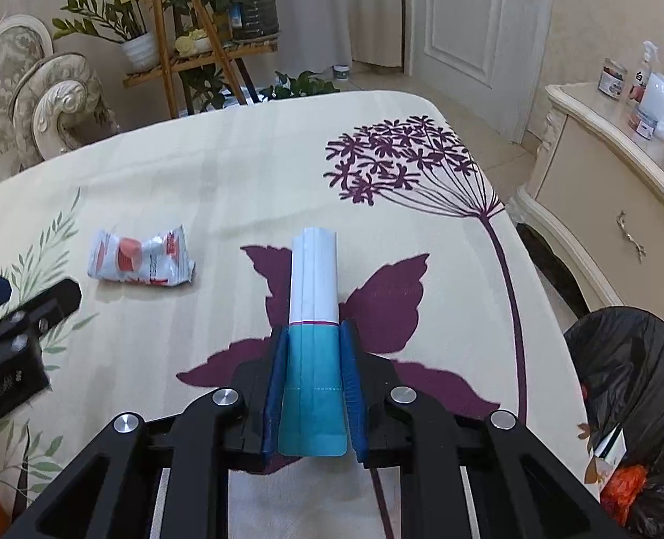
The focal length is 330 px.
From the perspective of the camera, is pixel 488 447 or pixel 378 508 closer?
pixel 488 447

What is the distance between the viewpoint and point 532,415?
11.3cm

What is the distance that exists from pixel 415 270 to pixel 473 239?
42mm

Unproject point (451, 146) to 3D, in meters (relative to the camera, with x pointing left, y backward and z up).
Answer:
(-0.092, -0.227, 0.092)

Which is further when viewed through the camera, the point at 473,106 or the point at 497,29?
the point at 473,106

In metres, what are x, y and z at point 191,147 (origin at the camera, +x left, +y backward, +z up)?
(0.121, -0.251, 0.105)

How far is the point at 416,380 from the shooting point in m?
0.128

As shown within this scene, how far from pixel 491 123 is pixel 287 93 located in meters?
1.014

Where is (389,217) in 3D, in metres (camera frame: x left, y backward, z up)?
(-0.033, -0.183, 0.029)

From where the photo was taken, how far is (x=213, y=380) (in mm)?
135

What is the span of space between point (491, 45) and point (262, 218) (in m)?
1.555

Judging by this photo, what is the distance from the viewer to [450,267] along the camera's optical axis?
0.160m

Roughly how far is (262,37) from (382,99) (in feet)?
2.954

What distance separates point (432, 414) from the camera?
0.235 feet

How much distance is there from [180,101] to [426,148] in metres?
1.106

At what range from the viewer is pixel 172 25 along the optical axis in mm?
849

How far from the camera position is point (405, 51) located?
1.630 metres

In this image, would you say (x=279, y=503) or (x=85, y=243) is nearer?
(x=279, y=503)

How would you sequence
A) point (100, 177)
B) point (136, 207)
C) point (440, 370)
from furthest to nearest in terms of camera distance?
1. point (100, 177)
2. point (136, 207)
3. point (440, 370)

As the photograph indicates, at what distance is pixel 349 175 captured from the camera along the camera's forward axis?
8.27 inches

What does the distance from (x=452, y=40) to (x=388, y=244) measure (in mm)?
1720

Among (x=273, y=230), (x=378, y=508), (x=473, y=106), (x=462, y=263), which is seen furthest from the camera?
(x=473, y=106)

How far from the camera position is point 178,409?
126mm
